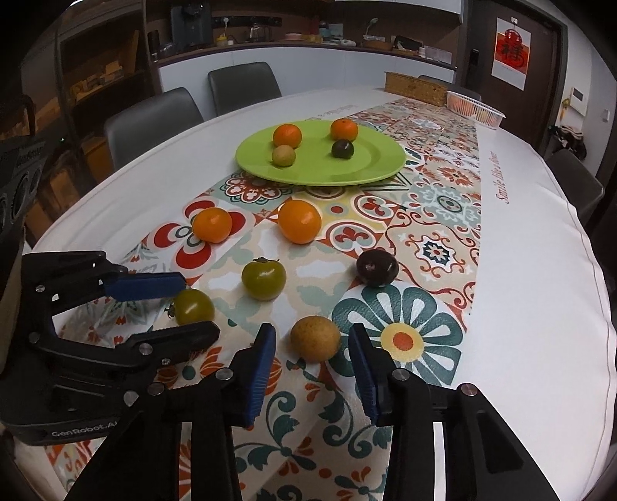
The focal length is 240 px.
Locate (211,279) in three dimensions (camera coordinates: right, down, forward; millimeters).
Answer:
(-77, 11, 169)

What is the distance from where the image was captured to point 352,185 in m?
0.245

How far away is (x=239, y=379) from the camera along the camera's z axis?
7.7cm

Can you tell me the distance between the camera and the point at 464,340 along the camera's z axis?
5.28 inches

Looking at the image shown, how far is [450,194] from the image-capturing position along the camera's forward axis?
0.813 ft

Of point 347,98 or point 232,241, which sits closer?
point 232,241

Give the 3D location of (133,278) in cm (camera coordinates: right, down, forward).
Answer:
(-11.2, 0.8, 11.8)

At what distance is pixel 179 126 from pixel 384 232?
0.874m

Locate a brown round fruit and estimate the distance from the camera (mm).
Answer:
(315, 338), 115 mm

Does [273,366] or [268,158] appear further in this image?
[268,158]

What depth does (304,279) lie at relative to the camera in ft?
0.552

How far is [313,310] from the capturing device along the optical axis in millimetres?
152

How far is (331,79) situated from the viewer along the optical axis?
55.43 inches

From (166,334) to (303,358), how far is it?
0.245 ft

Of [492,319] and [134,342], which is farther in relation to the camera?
[492,319]

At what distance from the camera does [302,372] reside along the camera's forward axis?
0.415 ft

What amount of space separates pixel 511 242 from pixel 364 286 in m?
0.194

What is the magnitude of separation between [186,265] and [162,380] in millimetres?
96
